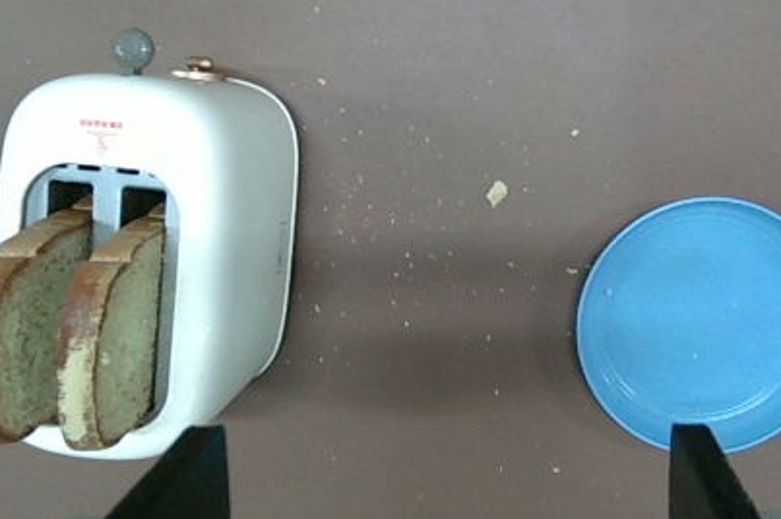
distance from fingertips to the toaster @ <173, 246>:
30.9 centimetres
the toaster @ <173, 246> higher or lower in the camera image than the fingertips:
higher
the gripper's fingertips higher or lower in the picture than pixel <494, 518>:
higher
